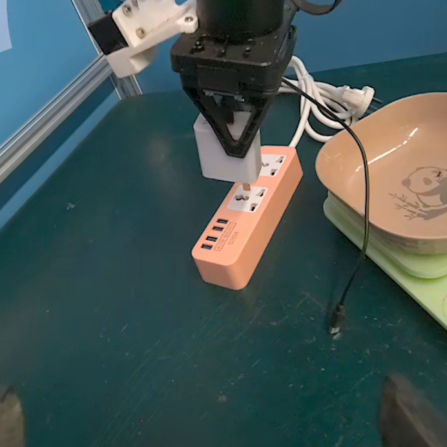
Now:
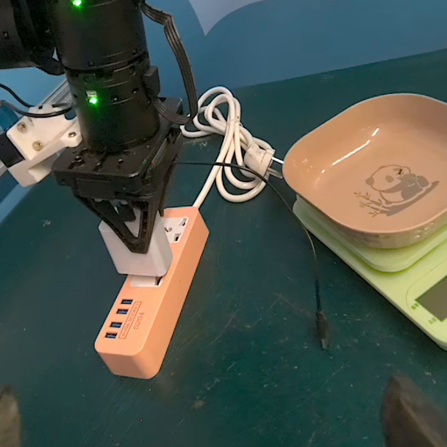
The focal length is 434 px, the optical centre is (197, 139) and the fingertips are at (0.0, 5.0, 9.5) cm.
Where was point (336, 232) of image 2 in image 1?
[369, 234]
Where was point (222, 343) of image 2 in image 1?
[247, 339]
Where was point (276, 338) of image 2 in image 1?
[303, 337]
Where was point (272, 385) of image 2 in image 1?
[297, 385]
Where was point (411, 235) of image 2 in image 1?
out of view
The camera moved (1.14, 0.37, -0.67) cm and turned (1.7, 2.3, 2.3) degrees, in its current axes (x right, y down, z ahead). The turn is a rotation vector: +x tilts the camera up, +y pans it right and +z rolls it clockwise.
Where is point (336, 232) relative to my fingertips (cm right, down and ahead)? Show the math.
Match in image 1: (369, 234)
Lens distortion: small
Corrected for the turn = (369, 234) rotated by (-1.7, -2.3, -2.3) degrees = (354, 239)
Shift in x = 354 - 336 = 18 px
Pixels from centre = 354 - 197 = 157 px
Depth = (focal length * move right - pixels from centre * move ahead) / shift = (434 * 1.14 - 157 * (-0.67)) / 18 = (494.76 - (-105.19)) / 18 = 599.95 / 18 = 33.3 cm
Right of the camera ~ 10.6 cm
Down from the camera ~ 6.6 cm
From the fingertips = (right, down, depth) - fingertips = (10.6, 6.6, 33.3) - (0.0, 5.0, 9.5) = (10.6, 1.6, 23.8) cm
Is that point where the fingertips would close? no
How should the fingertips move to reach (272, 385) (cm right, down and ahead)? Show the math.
Match in image 1: (297, 385)
Lens distortion: small
Corrected for the turn = (297, 385) rotated by (-1.7, -2.3, -2.3) degrees = (290, 396)
Shift in x = 290 - 272 = 18 px
Pixels from centre = 290 - 197 = 93 px
Depth = (focal length * move right - pixels from centre * move ahead) / shift = (434 * 1.14 - 93 * (-0.67)) / 18 = (494.76 - (-62.31)) / 18 = 557.07 / 18 = 30.9 cm
Right of the camera ~ 5.3 cm
Down from the camera ~ 16.3 cm
From the fingertips = (right, down, depth) - fingertips = (5.3, 16.3, 30.9) - (0.0, 5.0, 9.5) = (5.3, 11.3, 21.4) cm
Is that point where the fingertips would close? no
